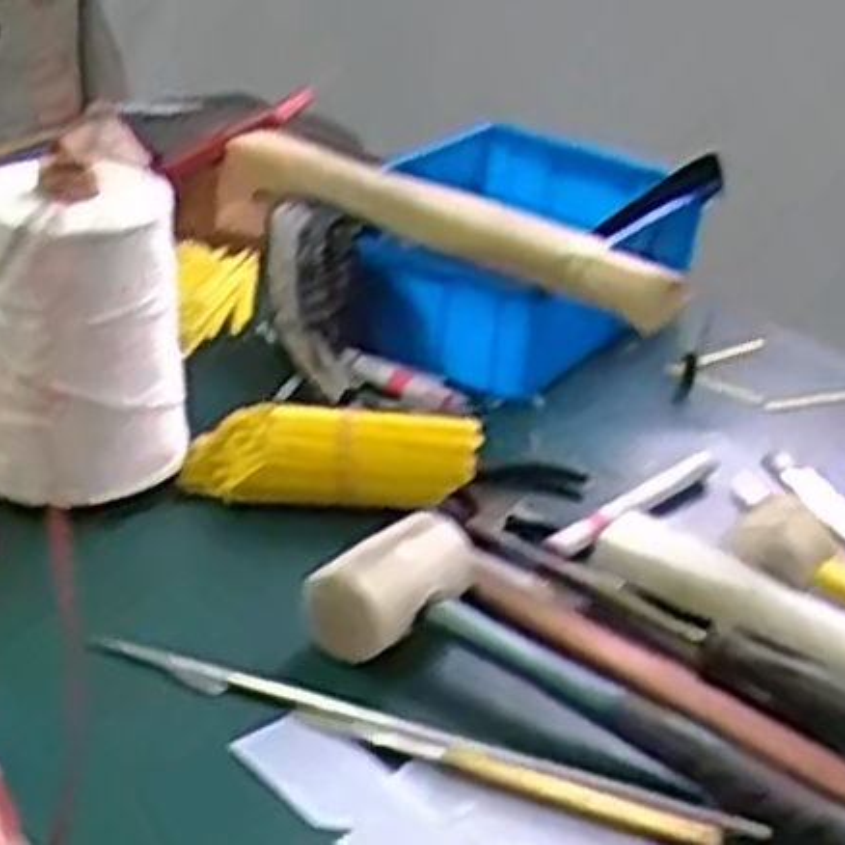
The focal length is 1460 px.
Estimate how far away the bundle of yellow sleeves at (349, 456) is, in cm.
78.1
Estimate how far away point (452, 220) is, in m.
0.90
